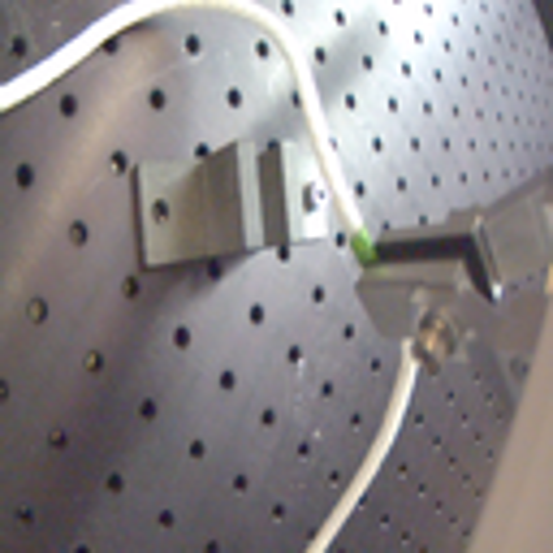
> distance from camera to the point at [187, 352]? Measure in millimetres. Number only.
172
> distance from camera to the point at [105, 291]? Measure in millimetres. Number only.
152
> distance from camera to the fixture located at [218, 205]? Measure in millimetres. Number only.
163
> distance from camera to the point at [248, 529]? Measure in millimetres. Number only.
187
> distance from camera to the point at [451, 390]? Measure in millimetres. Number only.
277
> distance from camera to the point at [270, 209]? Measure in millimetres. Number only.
171
